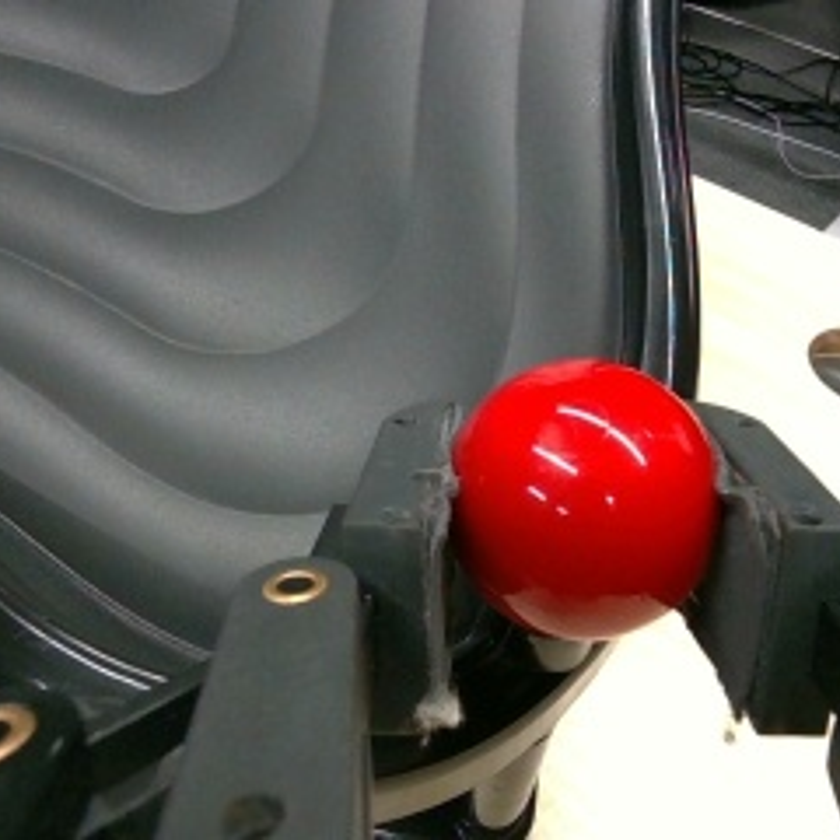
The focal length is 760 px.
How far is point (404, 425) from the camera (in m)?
0.102
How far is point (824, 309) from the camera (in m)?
0.339
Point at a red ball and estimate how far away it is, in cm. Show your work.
Position in the image: (586, 463)
Edge pixels: (579, 361), (591, 637)
Size in pixels = sqrt((591 - 579)**2 + (637 - 361)**2) = 276 px
Physical size ~ 3.3 cm
Depth = focal length * physical size / size in pixels = 760 * 3.3 / 276 = 9.1 cm
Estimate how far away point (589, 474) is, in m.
0.084
